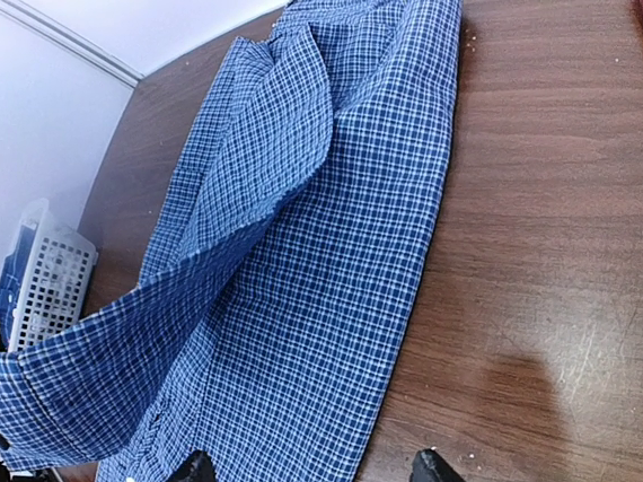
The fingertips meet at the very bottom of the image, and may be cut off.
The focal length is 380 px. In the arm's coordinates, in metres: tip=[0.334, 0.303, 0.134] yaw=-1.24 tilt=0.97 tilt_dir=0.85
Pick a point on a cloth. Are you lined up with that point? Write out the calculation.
Cloth: pixel (249, 350)
Where the gripper would land if it went straight down: (445, 438)
Gap right in the picture ≈ -0.124 m
Gap up in the picture ≈ 0.062 m
Picture right, in the arm's axes = (cos(yaw), sin(yaw)) = (cos(-1.24), sin(-1.24)) = (0.325, -0.946)
Picture up, in the arm's axes = (-sin(yaw), cos(yaw)) = (0.946, 0.325)
Move = gap right × picture right + gap up × picture up = -0.124 × (0.325, -0.946) + 0.062 × (0.946, 0.325) = (0.018, 0.137) m
Goal = tip + move = (0.334, 0.303) + (0.018, 0.137) = (0.352, 0.440) m
Distance to move = √(0.018² + 0.137²) = 0.138 m
Lined up (within 0.02 m)? 0.138 ≥ 0.02, so no
